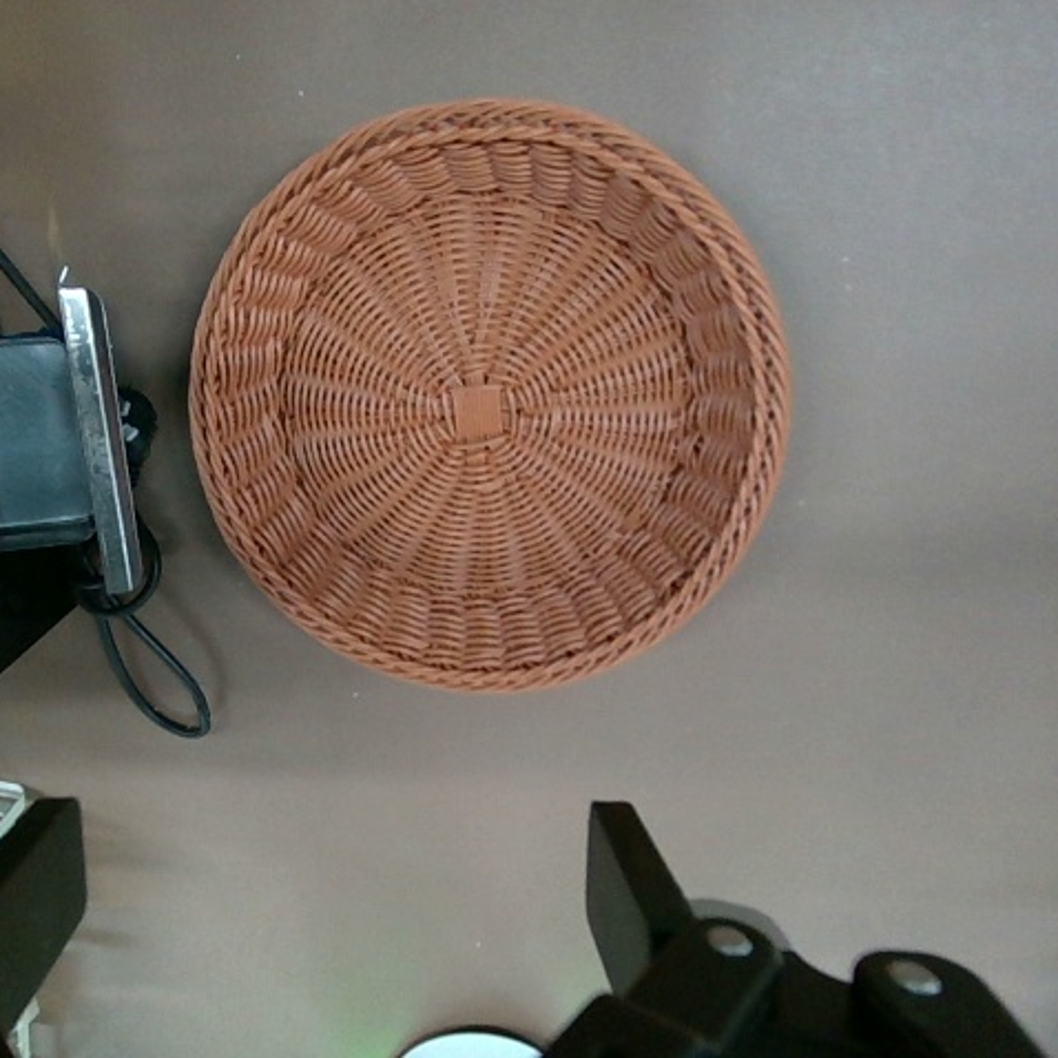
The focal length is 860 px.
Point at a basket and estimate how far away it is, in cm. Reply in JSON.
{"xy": [492, 377], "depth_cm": 45.0}
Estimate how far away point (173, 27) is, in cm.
42.6
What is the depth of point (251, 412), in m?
0.460
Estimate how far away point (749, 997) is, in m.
0.094
